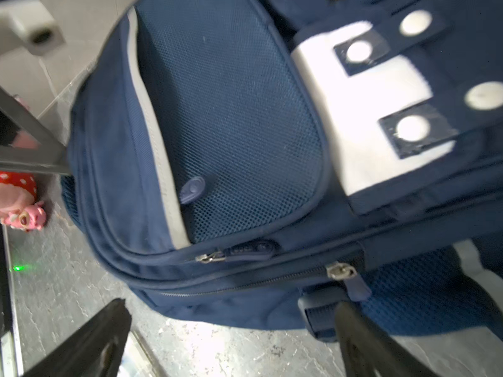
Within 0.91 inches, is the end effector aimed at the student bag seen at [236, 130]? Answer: no
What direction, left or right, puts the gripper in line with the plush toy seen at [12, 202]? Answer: The answer is left.
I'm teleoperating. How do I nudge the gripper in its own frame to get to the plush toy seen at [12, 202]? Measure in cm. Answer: It's 33.6 centimeters left, 7.7 centimeters down and 22.3 centimeters forward in the gripper's frame.
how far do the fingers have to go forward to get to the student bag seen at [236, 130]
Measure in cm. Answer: 7.9 centimeters forward.
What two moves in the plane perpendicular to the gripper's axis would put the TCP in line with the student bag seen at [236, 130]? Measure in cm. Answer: Shift 0.4 centimeters right and 5.6 centimeters up.
